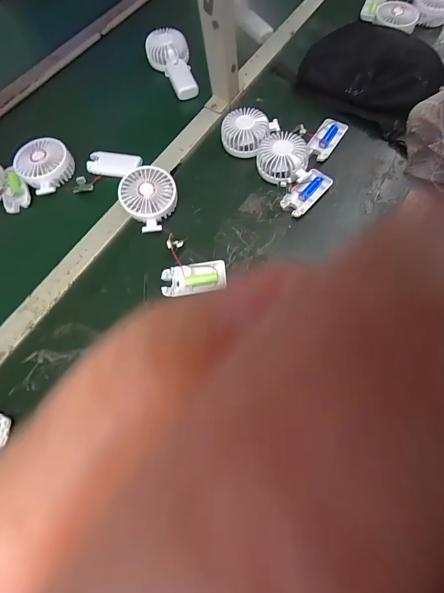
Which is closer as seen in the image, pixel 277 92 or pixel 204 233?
pixel 204 233

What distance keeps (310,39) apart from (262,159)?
0.37 metres

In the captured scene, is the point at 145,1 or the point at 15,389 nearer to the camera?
the point at 15,389

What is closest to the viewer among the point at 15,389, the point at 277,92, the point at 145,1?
the point at 15,389

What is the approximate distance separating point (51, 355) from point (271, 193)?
0.41m

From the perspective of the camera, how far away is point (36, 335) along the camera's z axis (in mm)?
470

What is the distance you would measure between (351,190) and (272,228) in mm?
152

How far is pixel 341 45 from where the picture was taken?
480mm

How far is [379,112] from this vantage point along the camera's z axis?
50.3 cm

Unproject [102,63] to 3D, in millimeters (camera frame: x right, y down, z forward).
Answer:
(-279, -557, 686)

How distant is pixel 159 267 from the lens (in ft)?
1.55

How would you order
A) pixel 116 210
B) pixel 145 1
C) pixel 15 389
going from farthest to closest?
pixel 145 1
pixel 116 210
pixel 15 389

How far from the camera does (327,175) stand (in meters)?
0.47

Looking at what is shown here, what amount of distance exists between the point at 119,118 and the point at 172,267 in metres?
0.48

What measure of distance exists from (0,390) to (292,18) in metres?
0.91

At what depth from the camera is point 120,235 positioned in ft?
1.62

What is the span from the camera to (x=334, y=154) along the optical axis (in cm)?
49.2

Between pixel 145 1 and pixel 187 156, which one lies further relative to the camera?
pixel 145 1

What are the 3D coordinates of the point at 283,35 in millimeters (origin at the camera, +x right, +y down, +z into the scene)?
(139, -591, 606)

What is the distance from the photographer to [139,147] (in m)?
0.72

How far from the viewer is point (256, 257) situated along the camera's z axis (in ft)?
1.52

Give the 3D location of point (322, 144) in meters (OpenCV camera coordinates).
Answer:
(0.181, -0.277, 0.500)

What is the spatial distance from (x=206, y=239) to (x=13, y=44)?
0.91 metres
